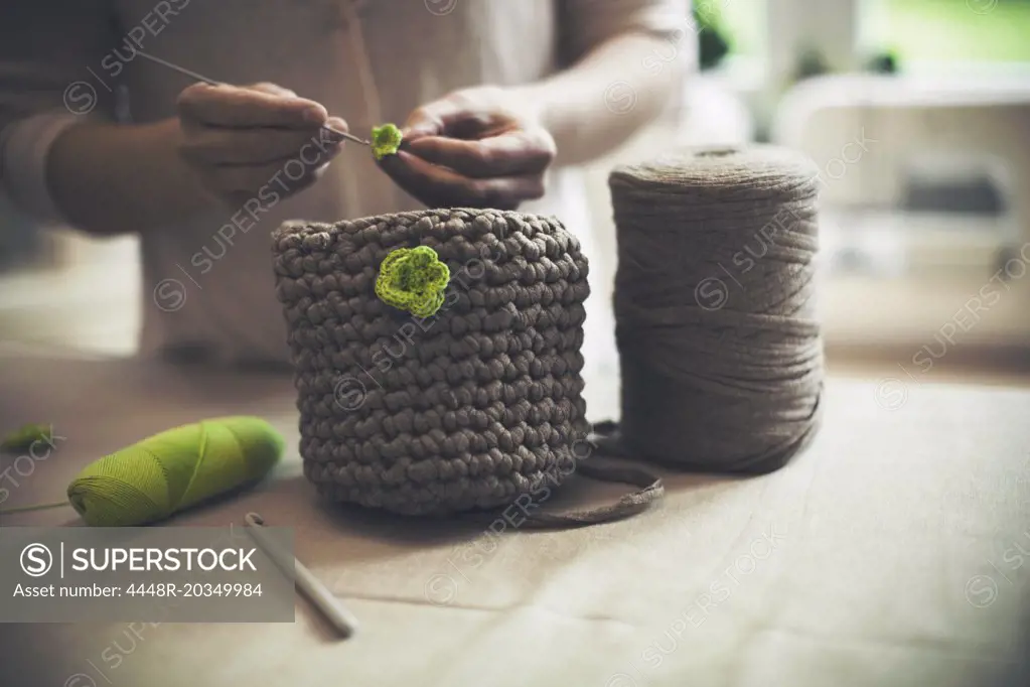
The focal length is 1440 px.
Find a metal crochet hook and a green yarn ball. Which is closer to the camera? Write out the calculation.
Metal crochet hook: at (223, 84), depth ≈ 89.4 cm
Green yarn ball: at (175, 469), depth ≈ 80.3 cm
Compare the depths: 80.3 < 89.4
Closer: green yarn ball
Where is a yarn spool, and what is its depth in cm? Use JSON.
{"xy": [717, 309], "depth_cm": 84.0}
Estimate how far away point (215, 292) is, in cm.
106.4
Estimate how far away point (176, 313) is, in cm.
108.8
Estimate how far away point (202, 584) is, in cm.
74.4
